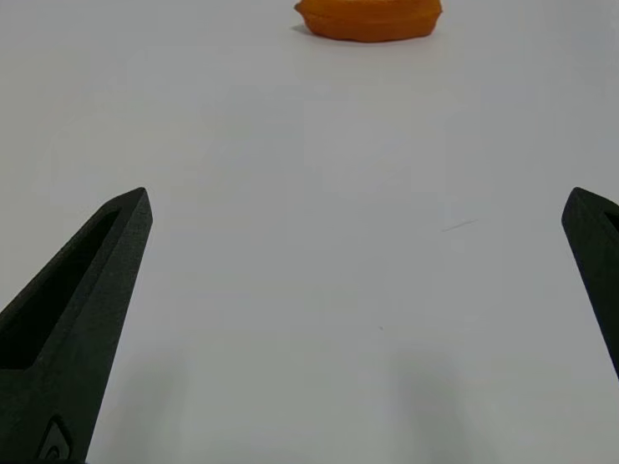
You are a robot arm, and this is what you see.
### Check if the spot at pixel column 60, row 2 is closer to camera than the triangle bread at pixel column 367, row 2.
No

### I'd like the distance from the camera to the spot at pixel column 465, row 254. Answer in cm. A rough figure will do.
About 24 centimetres from the camera.

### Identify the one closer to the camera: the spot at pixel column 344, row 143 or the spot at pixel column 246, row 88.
It looks like the spot at pixel column 344, row 143 is nearer.

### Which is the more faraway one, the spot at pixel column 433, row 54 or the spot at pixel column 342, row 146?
Probably the spot at pixel column 433, row 54.

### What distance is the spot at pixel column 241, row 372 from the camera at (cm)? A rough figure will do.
19 centimetres from the camera.

